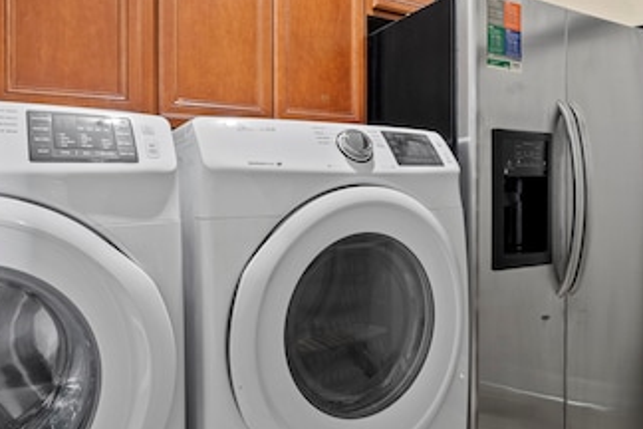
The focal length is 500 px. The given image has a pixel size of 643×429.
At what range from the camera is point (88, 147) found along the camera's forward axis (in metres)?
0.83

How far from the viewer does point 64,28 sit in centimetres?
133

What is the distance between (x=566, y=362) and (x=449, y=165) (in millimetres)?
774

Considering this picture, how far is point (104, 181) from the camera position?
811mm

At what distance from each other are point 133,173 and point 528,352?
1192mm

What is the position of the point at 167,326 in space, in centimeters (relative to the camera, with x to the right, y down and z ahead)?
(-25, 18, 84)

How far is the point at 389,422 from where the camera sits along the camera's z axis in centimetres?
109

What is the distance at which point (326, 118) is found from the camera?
175cm

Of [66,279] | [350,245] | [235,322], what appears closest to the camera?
[66,279]

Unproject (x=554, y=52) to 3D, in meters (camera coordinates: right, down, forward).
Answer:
(0.69, -0.48, 1.47)

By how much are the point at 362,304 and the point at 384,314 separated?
0.20ft

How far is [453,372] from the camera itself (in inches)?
46.7

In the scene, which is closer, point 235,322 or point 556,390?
point 235,322

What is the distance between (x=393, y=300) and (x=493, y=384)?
446 millimetres

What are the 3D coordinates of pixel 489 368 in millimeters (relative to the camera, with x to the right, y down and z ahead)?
(454, 413, 1388)

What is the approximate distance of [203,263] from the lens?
906mm

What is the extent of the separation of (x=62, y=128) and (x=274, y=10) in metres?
0.99

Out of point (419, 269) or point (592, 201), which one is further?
point (592, 201)

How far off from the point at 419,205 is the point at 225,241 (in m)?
0.45

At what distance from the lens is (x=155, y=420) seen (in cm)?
83

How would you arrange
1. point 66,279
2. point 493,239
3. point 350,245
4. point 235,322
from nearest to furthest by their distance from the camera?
point 66,279 < point 235,322 < point 350,245 < point 493,239

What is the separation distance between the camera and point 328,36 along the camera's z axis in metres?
1.74

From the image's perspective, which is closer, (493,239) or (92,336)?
(92,336)
